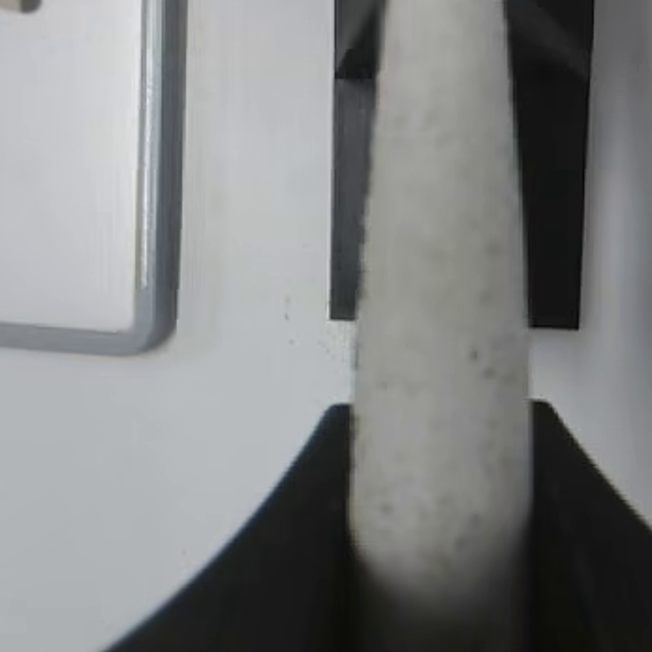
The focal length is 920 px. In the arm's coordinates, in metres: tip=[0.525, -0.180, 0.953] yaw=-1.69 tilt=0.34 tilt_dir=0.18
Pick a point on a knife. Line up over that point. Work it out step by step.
Knife: at (438, 245)
Going straight down, the gripper lands at: (442, 478)
Gap right in the image ≈ 0.002 m
Gap up in the image ≈ 0.032 m
Image right, in the arm's axes = (cos(yaw), sin(yaw)) = (cos(-1.69), sin(-1.69)) = (-0.119, -0.993)
Image up, in the arm's axes = (-sin(yaw), cos(yaw)) = (0.993, -0.119)
Move = gap right × image right + gap up × image up = 0.002 × (-0.119, -0.993) + 0.032 × (0.993, -0.119) = (0.032, -0.006) m
Target = tip + move = (0.525, -0.180) + (0.032, -0.006) = (0.557, -0.186) m
Length of the move = √(0.032² + (-0.006)²) = 0.033 m
Lined up before the move (within 0.02 m)? 0.033 ≥ 0.02, so no
